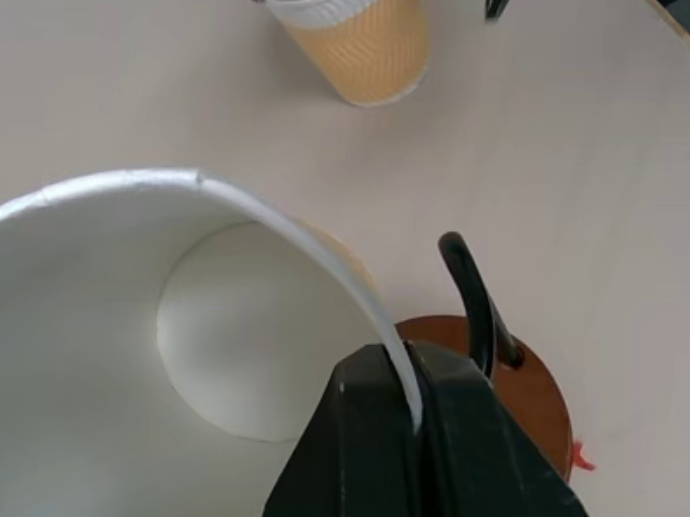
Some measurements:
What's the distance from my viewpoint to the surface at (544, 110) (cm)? Approx. 32.0 cm.
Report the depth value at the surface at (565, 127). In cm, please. Approx. 31.3 cm.
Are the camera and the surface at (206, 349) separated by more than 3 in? Yes.
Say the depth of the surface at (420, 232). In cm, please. Approx. 31.5 cm.
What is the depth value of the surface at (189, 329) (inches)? Approx. 6.1 in.
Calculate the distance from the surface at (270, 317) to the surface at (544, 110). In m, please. Approx. 0.217 m.
